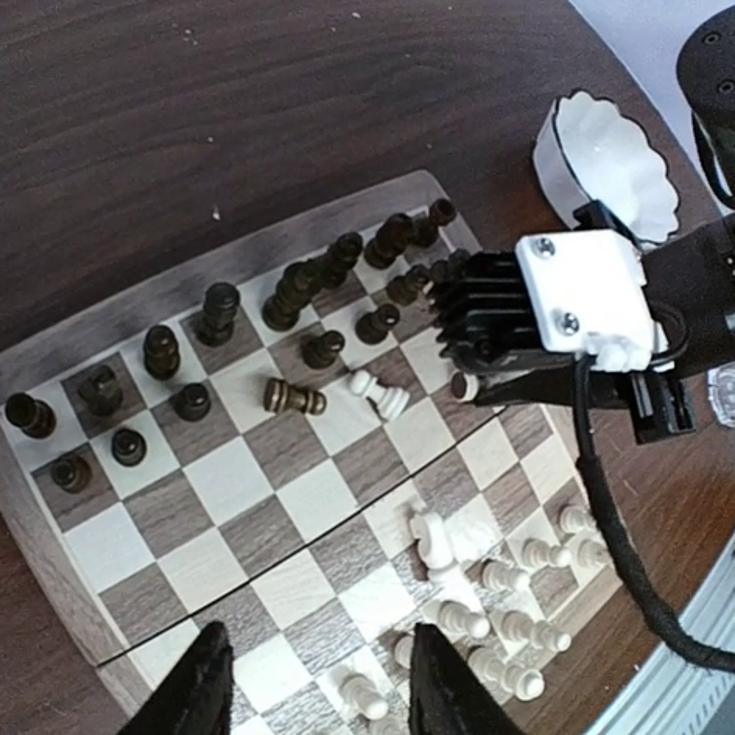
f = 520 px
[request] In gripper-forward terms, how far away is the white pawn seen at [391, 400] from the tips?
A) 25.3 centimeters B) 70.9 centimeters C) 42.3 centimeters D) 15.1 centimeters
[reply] D
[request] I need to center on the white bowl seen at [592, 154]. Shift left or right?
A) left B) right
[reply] B
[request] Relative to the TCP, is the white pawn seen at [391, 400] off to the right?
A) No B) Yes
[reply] B
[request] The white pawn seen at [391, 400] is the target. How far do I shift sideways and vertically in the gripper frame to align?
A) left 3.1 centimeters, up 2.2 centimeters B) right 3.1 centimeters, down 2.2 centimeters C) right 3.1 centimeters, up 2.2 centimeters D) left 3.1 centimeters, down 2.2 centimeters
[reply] B
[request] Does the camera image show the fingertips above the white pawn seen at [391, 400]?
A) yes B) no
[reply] B
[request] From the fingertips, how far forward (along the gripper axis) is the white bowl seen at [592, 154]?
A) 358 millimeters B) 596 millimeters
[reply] A
